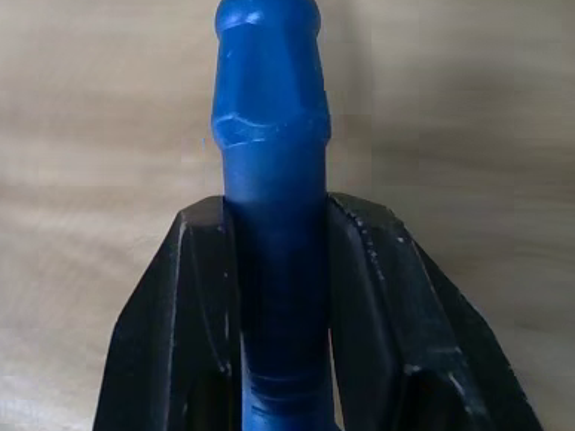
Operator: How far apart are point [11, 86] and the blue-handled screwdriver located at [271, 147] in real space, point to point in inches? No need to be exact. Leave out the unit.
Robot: 3
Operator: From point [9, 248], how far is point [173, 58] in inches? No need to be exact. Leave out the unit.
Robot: 2
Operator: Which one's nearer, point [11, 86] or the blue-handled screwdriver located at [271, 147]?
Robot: blue-handled screwdriver located at [271, 147]
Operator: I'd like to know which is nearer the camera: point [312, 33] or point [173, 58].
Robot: point [312, 33]
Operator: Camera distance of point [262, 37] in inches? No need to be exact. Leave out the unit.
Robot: 4
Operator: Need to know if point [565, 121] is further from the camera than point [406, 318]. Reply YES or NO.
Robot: YES
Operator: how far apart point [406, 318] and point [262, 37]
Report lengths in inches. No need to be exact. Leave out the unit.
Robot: 2
